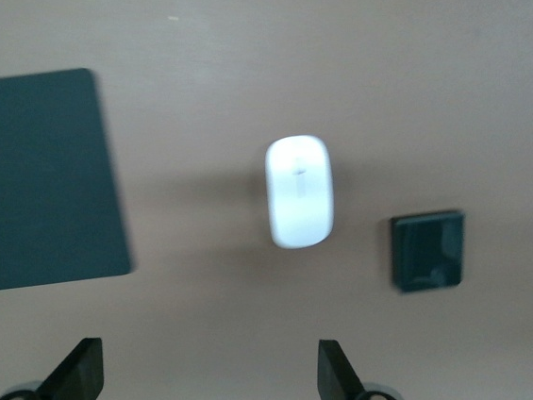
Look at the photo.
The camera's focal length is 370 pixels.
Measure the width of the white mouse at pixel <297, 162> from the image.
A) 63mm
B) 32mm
A) 63mm
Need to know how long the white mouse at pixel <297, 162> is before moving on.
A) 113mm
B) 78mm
A) 113mm
